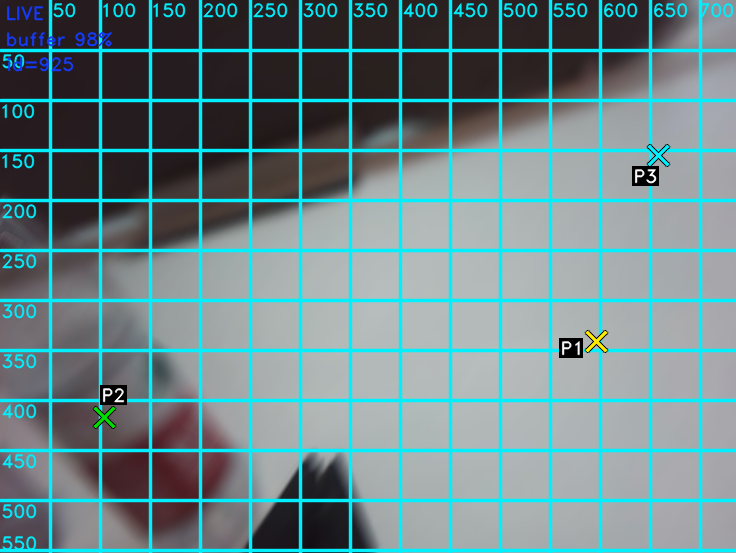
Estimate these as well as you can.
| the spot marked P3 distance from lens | 468 mm |
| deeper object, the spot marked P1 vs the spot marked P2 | the spot marked P1 |
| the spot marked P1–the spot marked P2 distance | 265 mm |
